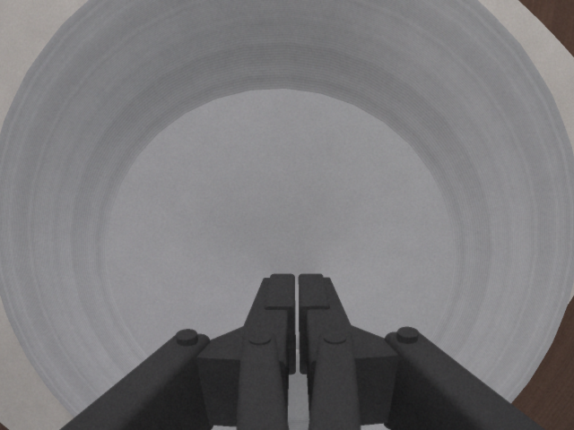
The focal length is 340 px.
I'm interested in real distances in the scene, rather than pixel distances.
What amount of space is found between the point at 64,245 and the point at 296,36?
0.121 metres

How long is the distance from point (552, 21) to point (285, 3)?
126 mm

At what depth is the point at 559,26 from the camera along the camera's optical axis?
0.108 meters

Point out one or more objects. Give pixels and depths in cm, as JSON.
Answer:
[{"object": "plate", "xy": [282, 176], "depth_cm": 12.0}]

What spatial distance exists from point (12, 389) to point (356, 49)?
0.273 meters

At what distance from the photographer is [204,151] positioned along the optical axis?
11.9cm

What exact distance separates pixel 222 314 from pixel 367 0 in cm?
12.7

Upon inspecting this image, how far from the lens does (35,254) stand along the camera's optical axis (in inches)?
4.58

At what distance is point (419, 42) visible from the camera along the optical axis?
0.098 metres

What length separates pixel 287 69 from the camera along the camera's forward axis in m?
0.110

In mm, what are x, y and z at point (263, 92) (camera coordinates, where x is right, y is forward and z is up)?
(-8, 114, 43)

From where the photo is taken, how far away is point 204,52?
106 mm

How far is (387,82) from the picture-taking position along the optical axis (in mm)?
108

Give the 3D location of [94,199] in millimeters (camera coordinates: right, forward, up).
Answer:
(-76, 120, 6)

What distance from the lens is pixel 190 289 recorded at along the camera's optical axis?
130mm
